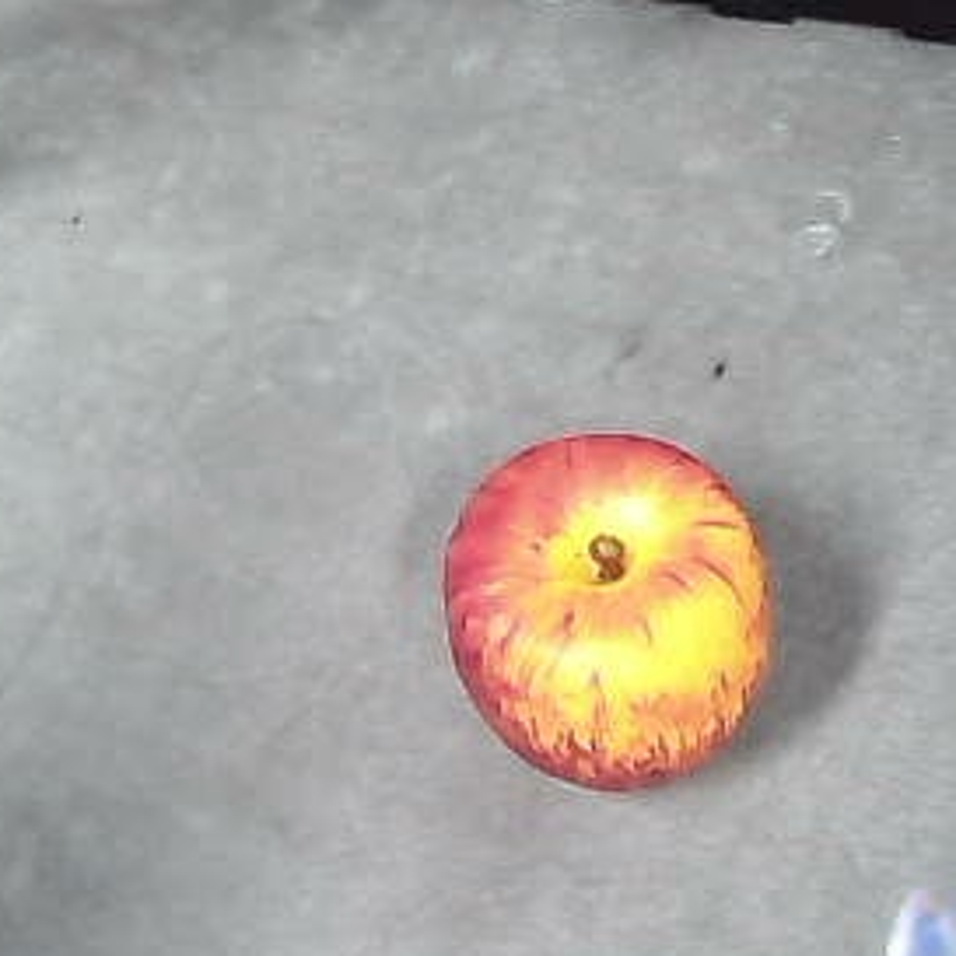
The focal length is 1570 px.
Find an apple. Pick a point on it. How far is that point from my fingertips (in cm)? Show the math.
Where the fingertips would meet: at (366, 936), depth ≈ 13.4 cm
Apple: at (607, 586), depth ≈ 31.9 cm
Ahead = object depth − fingertip depth = 31.9 − 13.4 = 18.5 cm
Right of the fingertips ≈ 4.9 cm
Down from the fingertips ≈ -3.5 cm
Straight-line distance = √(ahead² + right² + down²) = √(18.5² + 4.9² + (-3.5)²) = 19.5 cm
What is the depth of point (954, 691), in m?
0.352
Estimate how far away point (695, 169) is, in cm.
44.1
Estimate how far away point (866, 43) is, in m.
0.443
